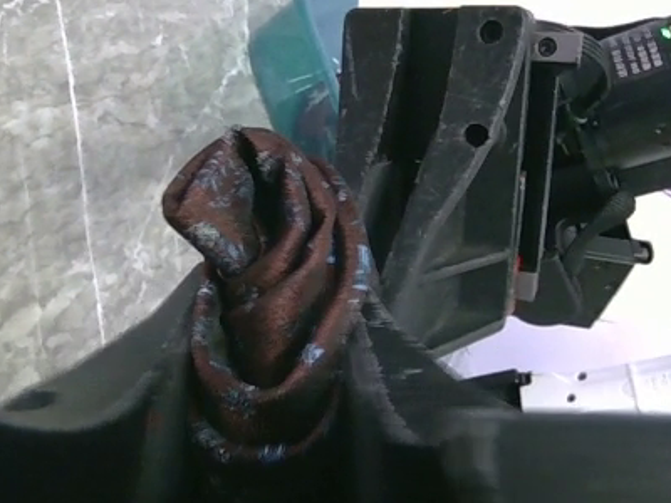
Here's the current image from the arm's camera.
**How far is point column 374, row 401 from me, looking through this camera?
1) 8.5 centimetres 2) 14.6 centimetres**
1) 8.5 centimetres

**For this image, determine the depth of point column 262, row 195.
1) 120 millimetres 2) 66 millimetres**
1) 120 millimetres

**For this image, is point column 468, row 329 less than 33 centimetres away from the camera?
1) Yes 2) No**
1) Yes

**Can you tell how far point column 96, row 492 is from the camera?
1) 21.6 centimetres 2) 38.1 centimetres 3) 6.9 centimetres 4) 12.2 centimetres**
3) 6.9 centimetres

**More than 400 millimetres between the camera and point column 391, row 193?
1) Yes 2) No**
2) No

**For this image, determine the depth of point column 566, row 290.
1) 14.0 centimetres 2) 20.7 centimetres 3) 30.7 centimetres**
3) 30.7 centimetres

